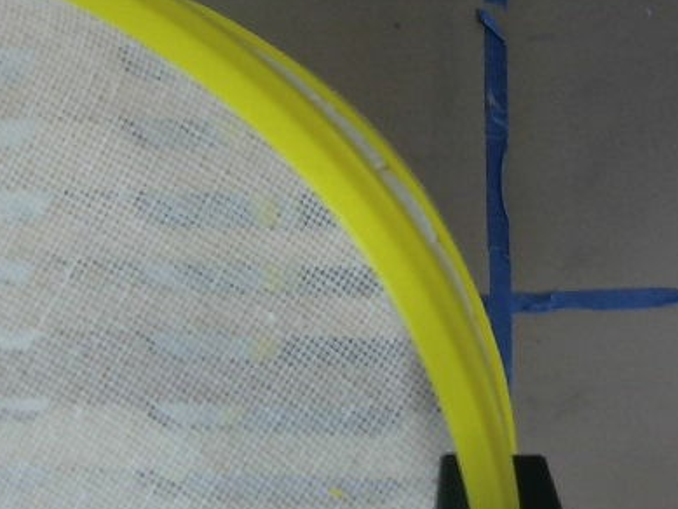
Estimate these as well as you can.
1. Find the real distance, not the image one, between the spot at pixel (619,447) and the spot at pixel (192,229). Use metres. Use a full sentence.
distance from the spot at pixel (619,447) to the spot at pixel (192,229) is roughly 0.276 metres
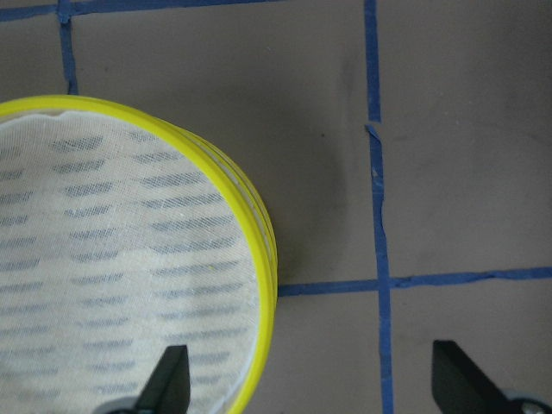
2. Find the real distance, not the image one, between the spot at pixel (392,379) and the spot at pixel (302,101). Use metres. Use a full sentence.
distance from the spot at pixel (392,379) to the spot at pixel (302,101) is roughly 0.248 metres
